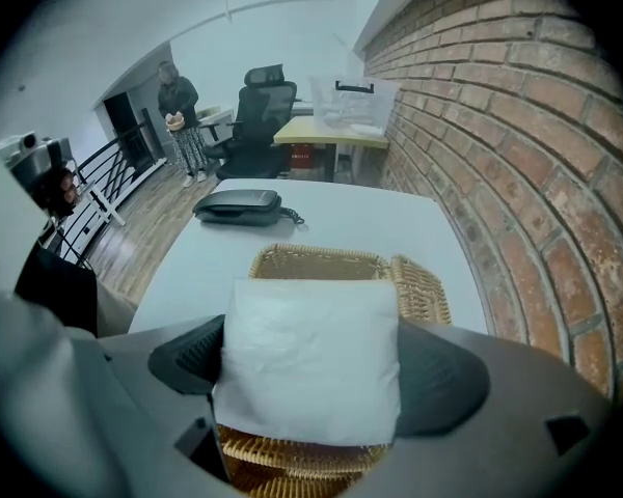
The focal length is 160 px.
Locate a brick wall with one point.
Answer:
(512, 139)

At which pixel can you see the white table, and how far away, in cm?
(201, 263), 24.1 cm

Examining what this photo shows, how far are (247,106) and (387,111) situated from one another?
1.132 metres

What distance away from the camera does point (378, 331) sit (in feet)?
0.219

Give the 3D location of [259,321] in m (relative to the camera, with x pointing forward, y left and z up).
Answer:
(0.066, 0.024, -0.033)

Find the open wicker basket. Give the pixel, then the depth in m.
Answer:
(283, 263), 0.160 m

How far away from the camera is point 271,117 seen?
1015 mm

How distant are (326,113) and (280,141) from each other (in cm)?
28.3

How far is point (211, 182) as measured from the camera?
5.834 ft

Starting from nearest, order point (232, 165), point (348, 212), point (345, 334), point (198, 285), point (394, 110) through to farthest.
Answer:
1. point (345, 334)
2. point (198, 285)
3. point (348, 212)
4. point (394, 110)
5. point (232, 165)

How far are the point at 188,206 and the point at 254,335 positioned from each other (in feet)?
6.784

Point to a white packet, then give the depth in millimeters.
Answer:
[310, 356], 62 millimeters

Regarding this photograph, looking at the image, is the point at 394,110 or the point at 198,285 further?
the point at 394,110

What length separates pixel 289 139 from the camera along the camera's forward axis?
0.730 meters

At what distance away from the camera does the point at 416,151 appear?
1.475 ft

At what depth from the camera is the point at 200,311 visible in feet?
0.634

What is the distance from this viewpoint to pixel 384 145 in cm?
69.2

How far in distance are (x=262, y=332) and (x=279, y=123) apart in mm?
1426

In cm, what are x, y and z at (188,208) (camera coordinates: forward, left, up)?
(148.9, 140.6, 46.6)

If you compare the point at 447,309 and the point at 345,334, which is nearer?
the point at 345,334

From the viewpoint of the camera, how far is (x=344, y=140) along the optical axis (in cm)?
70.6
